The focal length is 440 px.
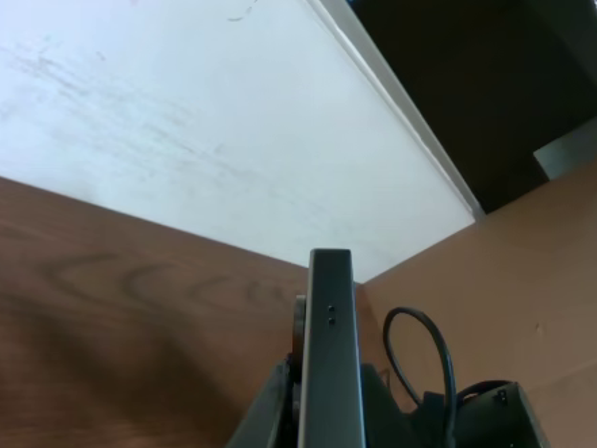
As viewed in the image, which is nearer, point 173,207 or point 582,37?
point 173,207

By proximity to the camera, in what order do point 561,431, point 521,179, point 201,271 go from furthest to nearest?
point 521,179, point 561,431, point 201,271

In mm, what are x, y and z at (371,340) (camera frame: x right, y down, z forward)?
(185, 293, 1090)

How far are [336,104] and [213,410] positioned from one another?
0.414 metres

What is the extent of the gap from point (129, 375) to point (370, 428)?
47.8 cm

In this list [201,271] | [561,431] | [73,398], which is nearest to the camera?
[73,398]

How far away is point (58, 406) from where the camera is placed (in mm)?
408

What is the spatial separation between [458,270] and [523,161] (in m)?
0.311

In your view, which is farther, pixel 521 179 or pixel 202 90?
pixel 521 179

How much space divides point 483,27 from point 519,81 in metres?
0.186

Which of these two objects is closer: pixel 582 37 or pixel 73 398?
pixel 73 398

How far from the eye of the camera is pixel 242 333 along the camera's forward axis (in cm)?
68.3

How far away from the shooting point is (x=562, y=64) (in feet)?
2.455

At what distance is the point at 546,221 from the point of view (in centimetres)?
101.4

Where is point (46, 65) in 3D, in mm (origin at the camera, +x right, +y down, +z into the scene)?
(-214, -135, 396)

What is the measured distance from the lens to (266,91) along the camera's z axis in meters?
0.505

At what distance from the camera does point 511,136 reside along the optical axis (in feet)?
2.936

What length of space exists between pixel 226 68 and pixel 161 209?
24.8 centimetres

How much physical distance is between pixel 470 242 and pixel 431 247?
105 millimetres

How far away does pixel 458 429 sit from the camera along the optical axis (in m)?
0.265

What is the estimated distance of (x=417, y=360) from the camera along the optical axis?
109.3cm

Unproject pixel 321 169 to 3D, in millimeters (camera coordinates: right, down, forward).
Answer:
(37, -83, 679)

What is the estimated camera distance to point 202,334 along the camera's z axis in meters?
0.608
